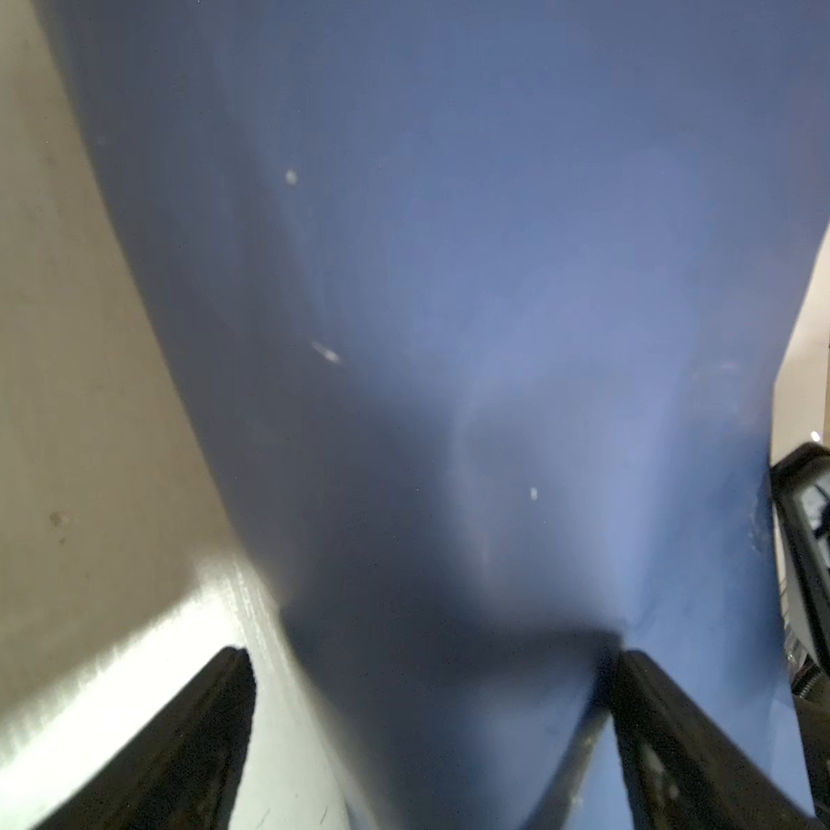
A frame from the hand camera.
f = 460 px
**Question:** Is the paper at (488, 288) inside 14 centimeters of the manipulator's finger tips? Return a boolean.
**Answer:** True

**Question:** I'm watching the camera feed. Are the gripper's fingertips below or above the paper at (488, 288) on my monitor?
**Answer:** Below

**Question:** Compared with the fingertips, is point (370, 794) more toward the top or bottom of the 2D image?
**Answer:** Bottom

